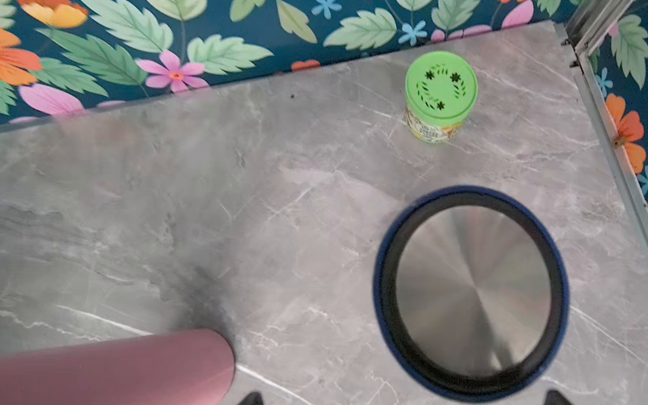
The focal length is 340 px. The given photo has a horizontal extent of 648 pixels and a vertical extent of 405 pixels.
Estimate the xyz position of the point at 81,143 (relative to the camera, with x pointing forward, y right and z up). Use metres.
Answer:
(0.404, -0.236, 0.054)

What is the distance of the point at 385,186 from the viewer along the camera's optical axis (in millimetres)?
344

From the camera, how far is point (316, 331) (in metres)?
0.316

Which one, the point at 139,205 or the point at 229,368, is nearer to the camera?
the point at 229,368

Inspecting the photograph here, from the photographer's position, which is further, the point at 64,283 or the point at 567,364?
the point at 64,283

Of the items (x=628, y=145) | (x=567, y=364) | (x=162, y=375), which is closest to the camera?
(x=162, y=375)

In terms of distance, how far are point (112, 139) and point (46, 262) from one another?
0.123 metres

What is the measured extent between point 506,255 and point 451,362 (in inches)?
4.32

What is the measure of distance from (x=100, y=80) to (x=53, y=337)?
0.228m

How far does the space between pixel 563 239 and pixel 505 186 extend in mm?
76

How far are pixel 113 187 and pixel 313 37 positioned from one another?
243 millimetres

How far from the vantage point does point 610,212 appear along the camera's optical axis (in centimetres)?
29.9

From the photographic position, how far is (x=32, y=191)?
1.313 feet

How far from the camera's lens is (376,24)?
35.7 centimetres

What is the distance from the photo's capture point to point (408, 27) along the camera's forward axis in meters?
0.362

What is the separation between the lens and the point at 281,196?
0.359 metres

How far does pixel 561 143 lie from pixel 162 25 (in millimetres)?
400

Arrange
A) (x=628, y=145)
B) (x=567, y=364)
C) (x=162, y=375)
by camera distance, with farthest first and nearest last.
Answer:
(x=628, y=145)
(x=567, y=364)
(x=162, y=375)

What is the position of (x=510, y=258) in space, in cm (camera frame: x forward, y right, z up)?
(30.4, 18.4, -5.1)

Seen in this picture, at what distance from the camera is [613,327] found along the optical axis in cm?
27.1

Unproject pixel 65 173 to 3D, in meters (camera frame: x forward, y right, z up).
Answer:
(0.399, -0.248, 0.025)

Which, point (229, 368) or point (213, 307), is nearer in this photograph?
point (229, 368)

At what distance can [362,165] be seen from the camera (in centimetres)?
35.4
